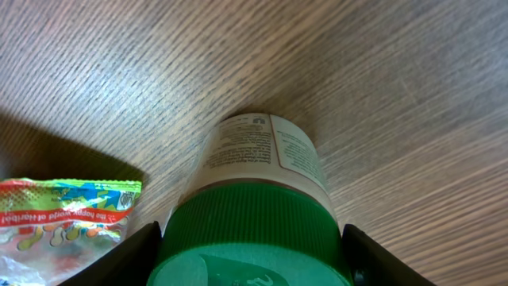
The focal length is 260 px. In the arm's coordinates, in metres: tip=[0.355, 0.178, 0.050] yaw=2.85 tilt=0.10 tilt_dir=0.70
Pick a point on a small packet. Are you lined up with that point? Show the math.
Small packet: at (64, 215)
Going straight down, the gripper lands at: (258, 149)
Offset right in the image ≈ -0.116 m
Offset up in the image ≈ -0.039 m
Image right, in the arm's axes = (cos(yaw), sin(yaw)) = (cos(2.85), sin(2.85)) = (-0.958, 0.287)
Image up, in the arm's axes = (-sin(yaw), cos(yaw)) = (-0.287, -0.958)
Move = offset right · image right + offset up · image up = -0.116 · (-0.958, 0.287) + (-0.039) · (-0.287, -0.958) = (0.122, 0.004) m
New position = tip + move = (0.355, 0.178) + (0.122, 0.004) = (0.477, 0.182) m
Distance to move = √(0.122² + 0.004²) = 0.122 m
Lined up (within 0.02 m)? 0.122 ≥ 0.02, so no
